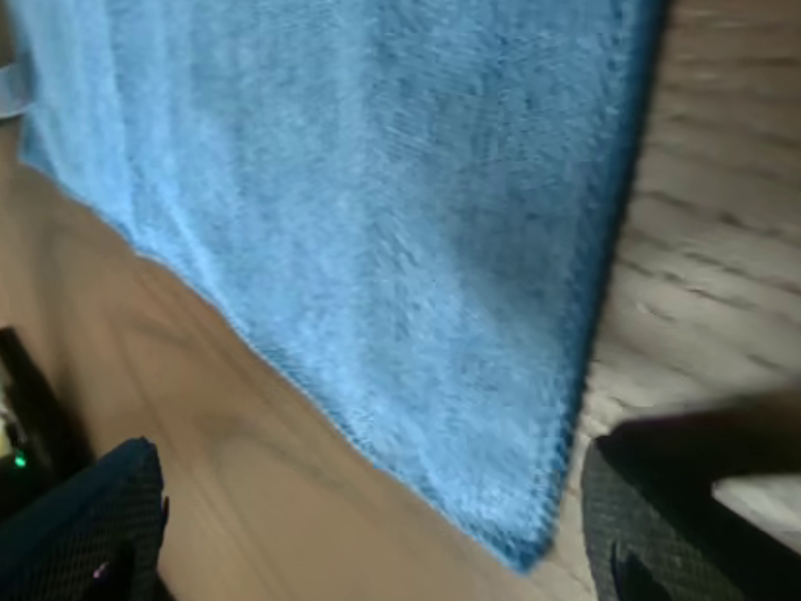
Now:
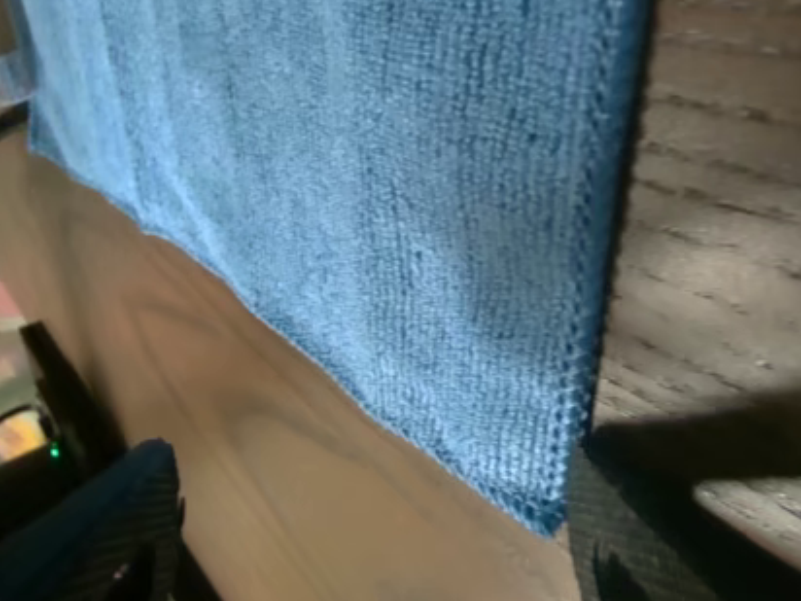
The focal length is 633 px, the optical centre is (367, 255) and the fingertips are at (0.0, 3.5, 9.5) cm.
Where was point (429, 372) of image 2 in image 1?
[419, 414]
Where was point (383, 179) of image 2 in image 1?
[387, 235]
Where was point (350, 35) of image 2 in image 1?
[366, 103]
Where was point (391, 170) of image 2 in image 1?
[396, 228]
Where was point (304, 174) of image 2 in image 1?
[308, 219]
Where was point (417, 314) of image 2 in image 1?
[410, 360]
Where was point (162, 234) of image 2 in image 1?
[156, 257]
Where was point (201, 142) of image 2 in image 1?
[205, 177]
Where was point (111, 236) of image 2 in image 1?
[99, 251]
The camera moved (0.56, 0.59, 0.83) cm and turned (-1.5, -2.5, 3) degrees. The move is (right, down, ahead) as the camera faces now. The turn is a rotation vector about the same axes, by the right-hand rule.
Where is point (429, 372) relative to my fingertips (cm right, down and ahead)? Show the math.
In image 1: (419, 414)
Lens distortion: small
Without the rotation = (419, 414) rotated by (1.5, 2.5, -3) degrees = (454, 394)
Disparity in x = 454 - 429 = 25 px
Pixels from centre = 454 - 367 = 87 px
Depth = (focal length * move right - pixels from centre * move ahead) / disparity = (633 * 0.56 - 87 * 0.83) / 25 = (354.48 - 72.21) / 25 = 282.27 / 25 = 11.3 cm
Right of the camera = (x - centre x) * depth / focal length = (429 - 367) * 11.3 / 633 = 1.1 cm
Down from the camera = (y - centre y) * depth / focal length = (372 - 255) * 11.3 / 633 = 2.1 cm
Offset = (right, down, depth) - fingertips = (1.1, 2.1, 11.3) - (0.0, 3.5, 9.5) = (1.1, -1.4, 1.8) cm
Between the fingers? no
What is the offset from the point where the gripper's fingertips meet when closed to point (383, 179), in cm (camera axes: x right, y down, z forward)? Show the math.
In image 1: (387, 235)
Lens distortion: small
Without the rotation = (387, 235) rotated by (1.5, 2.5, -3) degrees = (413, 217)
Disparity in y = 217 - 179 = 38 px
Pixels from centre = 217 - 255 = -38 px
Depth = (focal length * move down - pixels from centre * move ahead) / disparity = (633 * 0.59 - (-38) * 0.83) / 38 = (373.47 - (-31.54)) / 38 = 405.01 / 38 = 10.7 cm
Right of the camera = (x - centre x) * depth / focal length = (383 - 367) * 10.7 / 633 = 0.3 cm
Down from the camera = (y - centre y) * depth / focal length = (179 - 255) * 10.7 / 633 = -1.3 cm
Offset = (right, down, depth) - fingertips = (0.3, -1.3, 10.7) - (0.0, 3.5, 9.5) = (0.3, -4.8, 1.2) cm
Between the fingers? no
